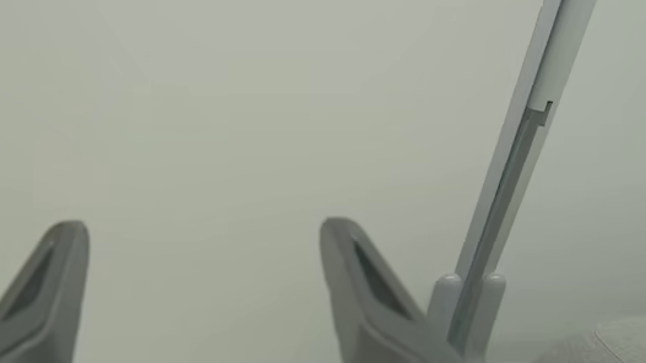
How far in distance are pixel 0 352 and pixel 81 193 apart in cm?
62.0

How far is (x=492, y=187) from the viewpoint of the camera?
34.28 inches

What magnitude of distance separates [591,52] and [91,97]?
2.100ft

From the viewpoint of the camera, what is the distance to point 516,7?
77.5 cm

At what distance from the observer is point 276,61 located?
68.2cm

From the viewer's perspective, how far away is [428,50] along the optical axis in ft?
2.46

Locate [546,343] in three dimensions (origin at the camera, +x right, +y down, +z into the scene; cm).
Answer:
(36.7, 27.0, 104.8)

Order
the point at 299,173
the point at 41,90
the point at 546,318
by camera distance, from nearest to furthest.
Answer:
the point at 41,90, the point at 299,173, the point at 546,318

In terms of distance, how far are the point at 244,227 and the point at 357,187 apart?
0.15 m

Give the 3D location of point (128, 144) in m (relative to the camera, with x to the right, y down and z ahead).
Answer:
(-0.216, -0.042, 0.648)

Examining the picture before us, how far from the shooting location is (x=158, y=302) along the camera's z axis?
29.01 inches

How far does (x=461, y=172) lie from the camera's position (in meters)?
0.84

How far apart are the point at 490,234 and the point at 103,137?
1.851 feet

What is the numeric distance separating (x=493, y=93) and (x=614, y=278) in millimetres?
434

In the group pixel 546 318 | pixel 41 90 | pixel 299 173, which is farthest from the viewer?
pixel 546 318

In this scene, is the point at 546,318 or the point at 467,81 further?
the point at 546,318

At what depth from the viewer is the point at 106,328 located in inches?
28.39

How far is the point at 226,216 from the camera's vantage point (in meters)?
0.73

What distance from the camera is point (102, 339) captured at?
2.383 ft

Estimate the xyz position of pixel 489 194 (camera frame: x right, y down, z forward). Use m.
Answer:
(0.229, 0.018, 0.874)

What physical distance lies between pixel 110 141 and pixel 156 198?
87mm

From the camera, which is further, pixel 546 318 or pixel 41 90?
pixel 546 318
